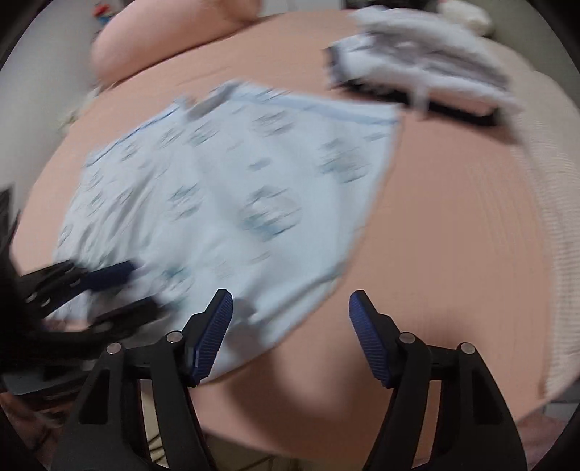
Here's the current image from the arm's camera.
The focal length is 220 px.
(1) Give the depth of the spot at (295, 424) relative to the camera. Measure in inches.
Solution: Depth: 4.4 in.
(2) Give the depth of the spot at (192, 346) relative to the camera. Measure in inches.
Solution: Depth: 2.8 in.
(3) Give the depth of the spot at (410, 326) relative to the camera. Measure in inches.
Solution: Depth: 5.2 in.
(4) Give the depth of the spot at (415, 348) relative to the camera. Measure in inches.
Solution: Depth: 2.6 in.
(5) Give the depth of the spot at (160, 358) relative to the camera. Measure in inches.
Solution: Depth: 2.4 in.
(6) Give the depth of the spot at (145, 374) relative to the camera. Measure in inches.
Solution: Depth: 2.3 in.
